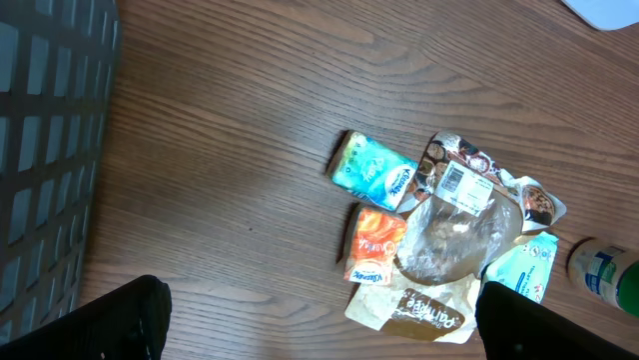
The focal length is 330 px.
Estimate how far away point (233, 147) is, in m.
0.307
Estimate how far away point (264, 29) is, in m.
0.293
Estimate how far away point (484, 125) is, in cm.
35.2
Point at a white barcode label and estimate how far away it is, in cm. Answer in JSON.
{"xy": [464, 188], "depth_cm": 32.6}
